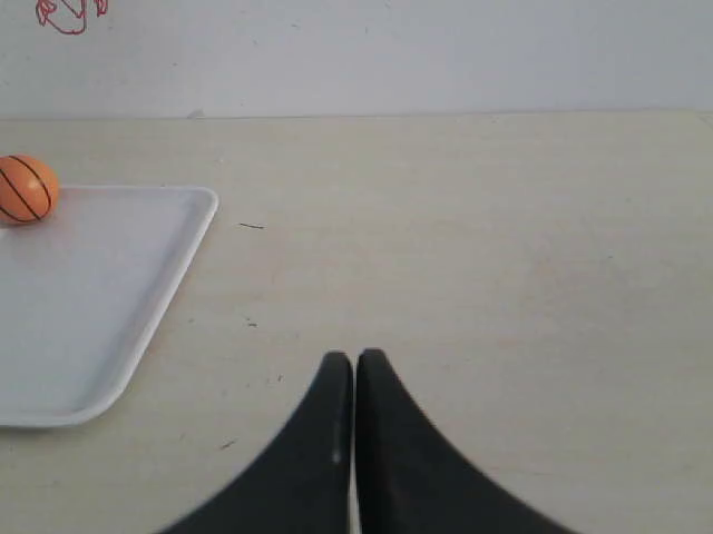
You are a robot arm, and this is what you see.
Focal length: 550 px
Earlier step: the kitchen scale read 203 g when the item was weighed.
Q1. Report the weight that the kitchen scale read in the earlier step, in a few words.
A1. 203 g

Q2. Tell me how far into the scene the tray at [133, 333] sits, measured from the camera. (in mm) Tell me briefly.
A2. It's 338 mm away.

Q3. Would you say the ball at [23, 189] sits under 700 mm away from the camera? True or false?
A3. True

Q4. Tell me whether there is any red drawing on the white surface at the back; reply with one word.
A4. Yes

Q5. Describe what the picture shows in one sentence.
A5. A dark gripper points over a pale wooden table, with a small orange basketball at the far left end of a shallow white tray and a white wall with red marks behind.

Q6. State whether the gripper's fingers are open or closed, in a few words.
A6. Closed, or nearly so

Q7. From the camera, how far is point [495, 330] in mm? Tell me briefly.
A7. 329 mm from the camera.

